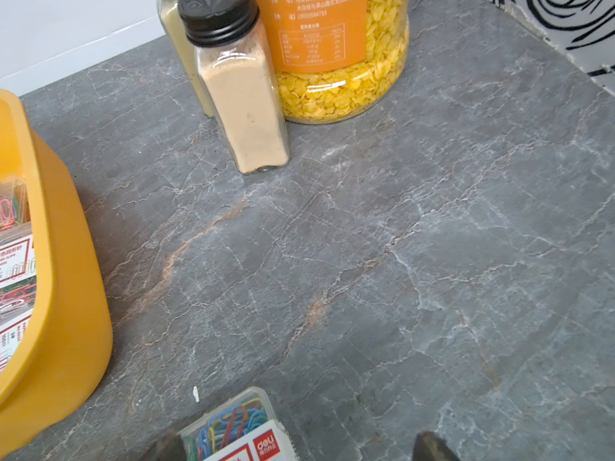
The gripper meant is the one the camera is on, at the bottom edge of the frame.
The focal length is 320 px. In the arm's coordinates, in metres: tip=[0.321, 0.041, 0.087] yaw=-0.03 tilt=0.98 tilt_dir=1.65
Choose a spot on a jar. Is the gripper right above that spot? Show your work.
Jar: pixel (340, 59)
Where the gripper would land: (324, 451)
Offset right in the picture ~ 0.023 m
Offset up in the picture ~ 0.218 m
Picture right, in the arm's axes = (cos(yaw), sin(yaw)) = (cos(-0.03), sin(-0.03)) = (1.000, -0.030)
Picture up, in the arm's axes = (-sin(yaw), cos(yaw)) = (0.030, 1.000)
Move = offset right * picture right + offset up * picture up = 0.023 * (1.000, -0.030) + 0.218 * (0.030, 1.000) = (0.030, 0.217) m
New position = tip + move = (0.321, 0.041) + (0.030, 0.217) = (0.351, 0.258) m
Length of the move = sqrt(0.030**2 + 0.217**2) = 0.219 m
Lined up (within 0.02 m)? 0.219 >= 0.02, so no
